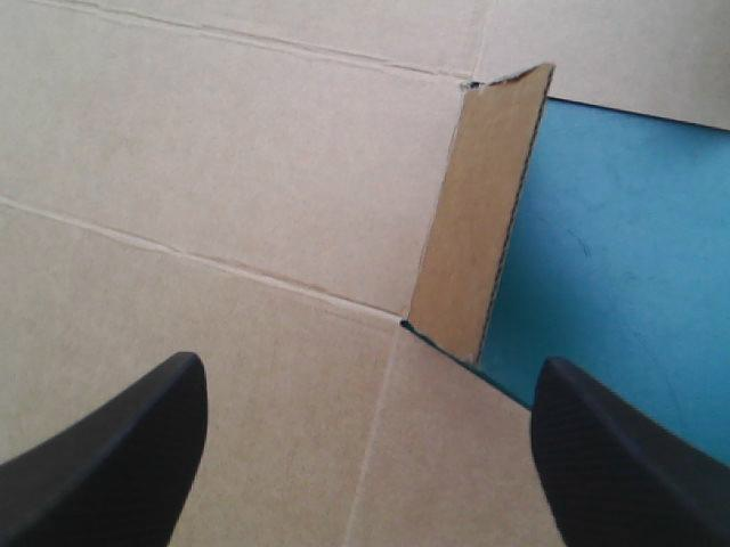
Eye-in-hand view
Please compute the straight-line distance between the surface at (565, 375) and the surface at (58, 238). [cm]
Roughly 26.0 cm
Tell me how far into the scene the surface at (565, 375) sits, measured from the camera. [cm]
Roughly 10.9 cm
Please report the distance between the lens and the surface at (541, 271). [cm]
Roughly 22.1 cm
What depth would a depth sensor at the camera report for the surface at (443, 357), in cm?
Roughly 23.2 cm
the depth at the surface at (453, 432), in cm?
Roughly 23.1 cm
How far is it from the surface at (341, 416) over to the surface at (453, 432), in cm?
Roughly 4.8 cm
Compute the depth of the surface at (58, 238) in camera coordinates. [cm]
Roughly 28.3 cm
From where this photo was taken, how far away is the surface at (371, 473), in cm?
Roughly 24.0 cm
